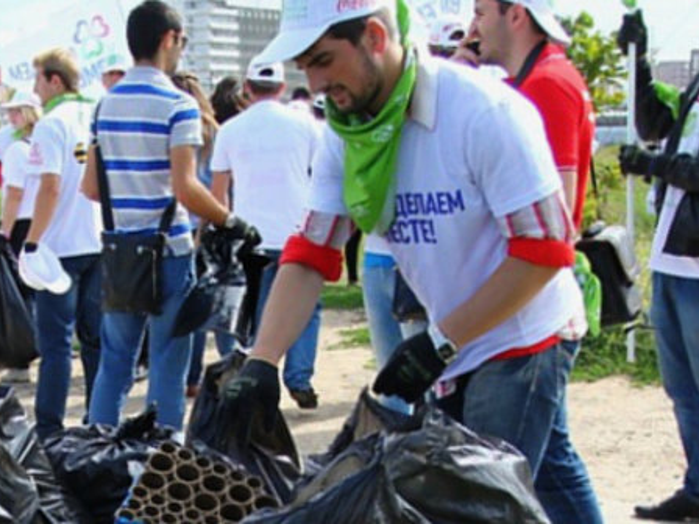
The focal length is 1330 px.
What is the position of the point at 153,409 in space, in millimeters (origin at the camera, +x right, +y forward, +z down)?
(-572, 3881, 431)

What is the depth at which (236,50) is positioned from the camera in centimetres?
3071

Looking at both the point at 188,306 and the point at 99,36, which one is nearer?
the point at 188,306

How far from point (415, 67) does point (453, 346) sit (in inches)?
23.3

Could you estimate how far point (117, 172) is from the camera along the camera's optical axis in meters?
4.77

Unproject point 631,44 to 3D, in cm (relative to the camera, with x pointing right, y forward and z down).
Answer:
(114, 543, -88)

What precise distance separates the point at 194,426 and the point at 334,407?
3.30 m

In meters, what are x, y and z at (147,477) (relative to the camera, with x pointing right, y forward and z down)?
(-0.48, 3.13, 0.51)

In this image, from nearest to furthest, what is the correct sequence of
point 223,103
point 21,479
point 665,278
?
point 21,479 < point 665,278 < point 223,103

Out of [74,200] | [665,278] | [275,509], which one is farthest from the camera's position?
[74,200]

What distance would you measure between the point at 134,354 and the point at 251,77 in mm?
1673

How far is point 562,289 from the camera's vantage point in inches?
118

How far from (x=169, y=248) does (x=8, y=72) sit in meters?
5.61

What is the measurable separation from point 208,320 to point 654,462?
6.76 feet

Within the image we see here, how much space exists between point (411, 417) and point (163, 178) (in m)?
2.20

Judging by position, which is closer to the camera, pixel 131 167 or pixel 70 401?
pixel 131 167

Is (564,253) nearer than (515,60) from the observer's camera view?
Yes

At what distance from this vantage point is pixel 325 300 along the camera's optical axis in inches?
417

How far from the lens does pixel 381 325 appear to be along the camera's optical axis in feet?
17.1

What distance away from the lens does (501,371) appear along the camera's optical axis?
9.63 ft

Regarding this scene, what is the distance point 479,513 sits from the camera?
2489 millimetres

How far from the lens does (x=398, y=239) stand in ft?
9.53

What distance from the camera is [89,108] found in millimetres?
5930
